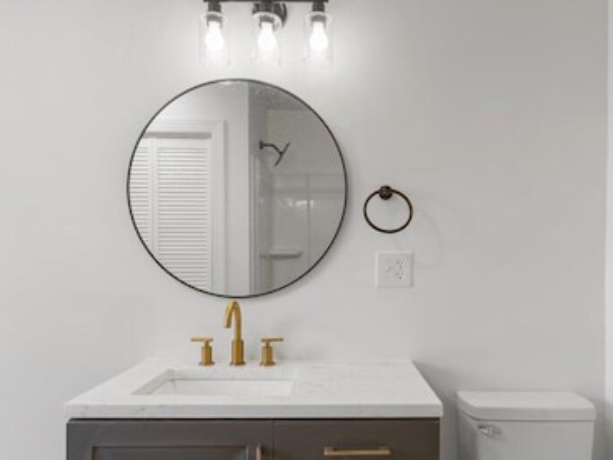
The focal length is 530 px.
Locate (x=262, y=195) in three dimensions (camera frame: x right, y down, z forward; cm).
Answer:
(-15, -11, 182)

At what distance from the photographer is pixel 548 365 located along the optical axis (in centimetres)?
177

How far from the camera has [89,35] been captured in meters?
1.89

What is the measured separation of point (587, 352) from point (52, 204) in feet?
6.28

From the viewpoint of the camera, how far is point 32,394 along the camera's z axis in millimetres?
1830

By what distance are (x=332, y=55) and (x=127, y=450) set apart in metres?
1.37

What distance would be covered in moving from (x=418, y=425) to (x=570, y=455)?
660mm

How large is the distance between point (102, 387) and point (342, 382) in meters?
0.65

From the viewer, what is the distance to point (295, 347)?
182 centimetres

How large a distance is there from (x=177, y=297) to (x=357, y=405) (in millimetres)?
839

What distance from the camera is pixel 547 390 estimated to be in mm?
1751

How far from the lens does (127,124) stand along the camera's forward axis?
1878mm

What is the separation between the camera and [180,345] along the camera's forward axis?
6.02 feet

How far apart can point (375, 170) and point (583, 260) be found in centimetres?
79

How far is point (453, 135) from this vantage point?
1819 millimetres

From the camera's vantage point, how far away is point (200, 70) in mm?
1874

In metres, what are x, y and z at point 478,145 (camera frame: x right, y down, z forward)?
(0.60, -0.29, 1.81)

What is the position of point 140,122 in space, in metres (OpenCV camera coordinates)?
(-0.56, -0.36, 1.88)
